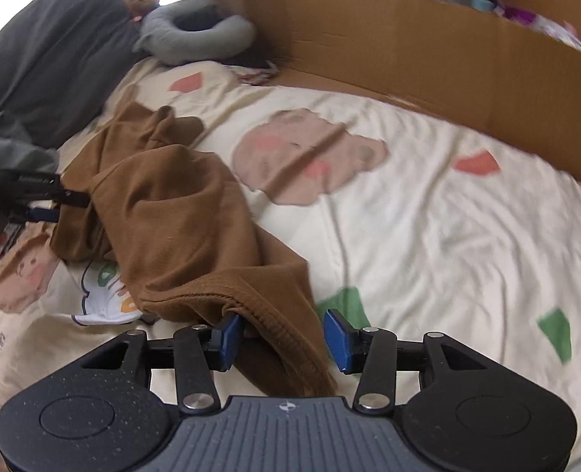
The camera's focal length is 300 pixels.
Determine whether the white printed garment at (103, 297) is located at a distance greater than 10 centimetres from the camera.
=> yes
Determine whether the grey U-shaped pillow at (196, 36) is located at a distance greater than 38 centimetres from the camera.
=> yes
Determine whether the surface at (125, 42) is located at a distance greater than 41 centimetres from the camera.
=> yes
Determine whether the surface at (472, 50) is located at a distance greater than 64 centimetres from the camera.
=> no
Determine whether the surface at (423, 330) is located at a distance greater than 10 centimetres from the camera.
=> yes
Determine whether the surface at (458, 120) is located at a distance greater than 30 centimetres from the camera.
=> yes
